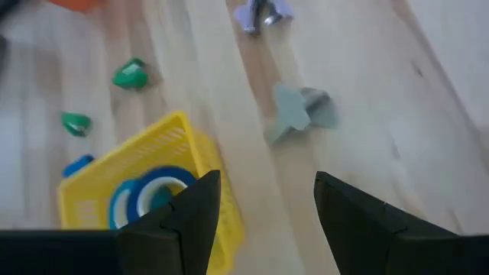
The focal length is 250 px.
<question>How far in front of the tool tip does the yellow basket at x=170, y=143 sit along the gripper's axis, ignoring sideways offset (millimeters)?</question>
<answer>101 millimeters</answer>
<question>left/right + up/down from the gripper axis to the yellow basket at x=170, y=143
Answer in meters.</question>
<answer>0.074 meters to the left; 0.023 meters down</answer>
